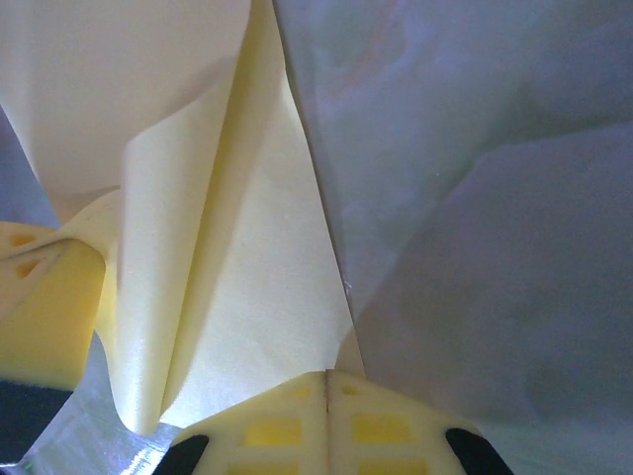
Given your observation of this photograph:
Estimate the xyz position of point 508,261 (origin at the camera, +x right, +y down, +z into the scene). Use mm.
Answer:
(31, 4, 62)

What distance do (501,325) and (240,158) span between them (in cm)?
6.1

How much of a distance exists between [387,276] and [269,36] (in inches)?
1.97

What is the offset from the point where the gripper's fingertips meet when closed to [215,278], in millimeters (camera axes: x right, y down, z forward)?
(-29, -26, 8)

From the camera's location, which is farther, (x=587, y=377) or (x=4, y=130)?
(x=4, y=130)

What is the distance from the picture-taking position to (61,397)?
0.106 m

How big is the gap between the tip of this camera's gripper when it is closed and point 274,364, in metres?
0.016

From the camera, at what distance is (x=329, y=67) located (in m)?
0.067

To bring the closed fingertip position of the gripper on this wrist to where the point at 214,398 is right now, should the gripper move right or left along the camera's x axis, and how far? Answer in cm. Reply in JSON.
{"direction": "left", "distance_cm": 3.5}

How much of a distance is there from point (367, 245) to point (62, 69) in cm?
9.8

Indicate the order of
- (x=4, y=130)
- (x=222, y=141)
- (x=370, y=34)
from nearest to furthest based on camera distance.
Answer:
(x=370, y=34) → (x=222, y=141) → (x=4, y=130)

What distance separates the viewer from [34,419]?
105mm

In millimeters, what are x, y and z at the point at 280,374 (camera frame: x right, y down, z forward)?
(-10, 36, 102)

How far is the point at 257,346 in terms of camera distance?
10.2 cm

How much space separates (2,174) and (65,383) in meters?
0.094

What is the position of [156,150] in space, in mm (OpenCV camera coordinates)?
(-35, -19, 83)

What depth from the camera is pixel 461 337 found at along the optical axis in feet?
0.234

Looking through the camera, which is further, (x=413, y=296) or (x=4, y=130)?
(x=4, y=130)

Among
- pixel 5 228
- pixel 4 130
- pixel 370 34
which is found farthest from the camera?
pixel 4 130

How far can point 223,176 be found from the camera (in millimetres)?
88

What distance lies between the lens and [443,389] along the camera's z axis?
77mm

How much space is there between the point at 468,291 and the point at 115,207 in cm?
9.2

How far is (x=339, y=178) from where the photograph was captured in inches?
2.88

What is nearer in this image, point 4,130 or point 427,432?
point 427,432

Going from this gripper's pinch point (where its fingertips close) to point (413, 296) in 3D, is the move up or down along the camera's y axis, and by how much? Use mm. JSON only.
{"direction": "up", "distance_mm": 25}

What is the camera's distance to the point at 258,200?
85 millimetres

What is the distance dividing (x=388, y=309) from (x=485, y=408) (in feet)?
0.086
